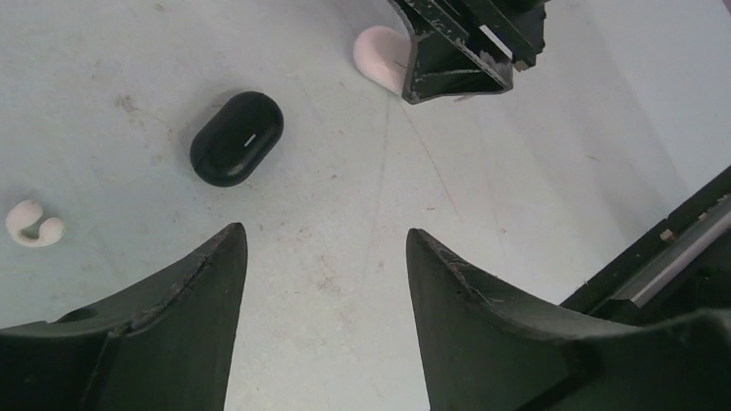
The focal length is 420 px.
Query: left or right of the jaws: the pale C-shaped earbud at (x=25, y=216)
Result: left
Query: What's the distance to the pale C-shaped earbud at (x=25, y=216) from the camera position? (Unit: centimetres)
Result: 22.3 cm
